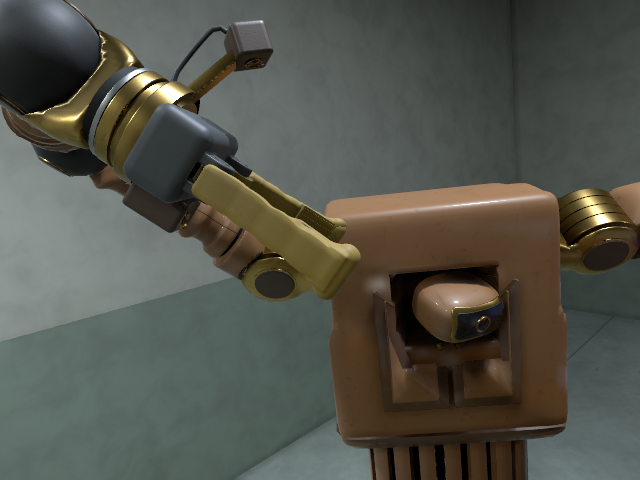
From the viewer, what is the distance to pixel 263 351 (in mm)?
2154

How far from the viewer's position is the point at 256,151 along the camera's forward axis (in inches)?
81.73

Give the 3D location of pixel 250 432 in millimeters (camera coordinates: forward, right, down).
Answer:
(2128, -337, 934)

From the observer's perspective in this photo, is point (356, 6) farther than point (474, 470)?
Yes

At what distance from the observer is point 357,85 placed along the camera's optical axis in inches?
98.25

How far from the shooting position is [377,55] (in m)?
2.59

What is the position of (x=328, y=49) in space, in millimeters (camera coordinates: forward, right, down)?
(2339, 45, -1016)

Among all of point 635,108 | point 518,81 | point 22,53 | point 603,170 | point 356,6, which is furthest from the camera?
point 518,81

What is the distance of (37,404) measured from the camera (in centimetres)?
153.4

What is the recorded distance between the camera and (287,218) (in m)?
0.22

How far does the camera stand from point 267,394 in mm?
2183

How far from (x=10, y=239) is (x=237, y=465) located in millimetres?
1398

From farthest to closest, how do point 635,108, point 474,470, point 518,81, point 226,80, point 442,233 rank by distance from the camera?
point 518,81 → point 635,108 → point 226,80 → point 474,470 → point 442,233

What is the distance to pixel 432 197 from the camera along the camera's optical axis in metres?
0.65

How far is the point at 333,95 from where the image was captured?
237.9cm

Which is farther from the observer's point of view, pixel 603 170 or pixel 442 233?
pixel 603 170

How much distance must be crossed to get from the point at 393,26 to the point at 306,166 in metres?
1.13

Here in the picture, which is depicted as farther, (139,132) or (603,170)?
(603,170)

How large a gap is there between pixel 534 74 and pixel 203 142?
13.159 ft

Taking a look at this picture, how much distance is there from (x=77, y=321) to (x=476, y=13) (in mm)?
3317

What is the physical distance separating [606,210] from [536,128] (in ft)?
11.30

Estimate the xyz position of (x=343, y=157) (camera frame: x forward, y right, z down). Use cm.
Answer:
(245.1, 13.1, -46.1)

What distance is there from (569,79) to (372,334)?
3614 mm
